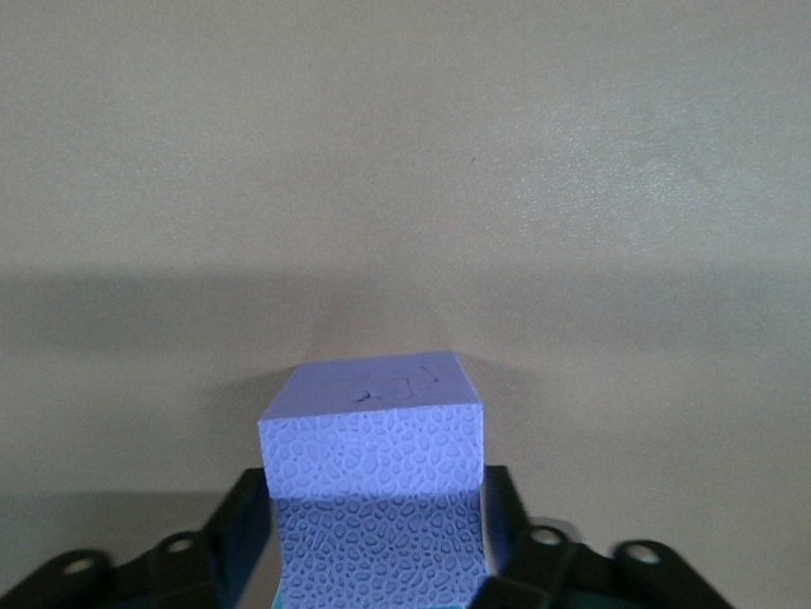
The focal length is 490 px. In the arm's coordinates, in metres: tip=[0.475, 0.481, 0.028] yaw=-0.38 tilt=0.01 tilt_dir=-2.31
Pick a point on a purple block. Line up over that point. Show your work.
Purple block: pixel (376, 489)
Where the gripper would land: (376, 485)
Error right in the picture ≈ 0.002 m
Error up in the picture ≈ 0.014 m
Picture right, in the arm's axes = (cos(yaw), sin(yaw)) = (cos(-0.38), sin(-0.38)) = (0.929, -0.371)
Picture up, in the arm's axes = (-sin(yaw), cos(yaw)) = (0.371, 0.929)
Move = error right × picture right + error up × picture up = 0.002 × (0.929, -0.371) + 0.014 × (0.371, 0.929) = (0.007, 0.012) m
Target = tip + move = (0.475, 0.481) + (0.007, 0.012) = (0.482, 0.493) m
Length of the move = √(0.007² + 0.012²) = 0.014 m
Already lined up (within 0.02 m)? 0.014 < 0.02, so yes
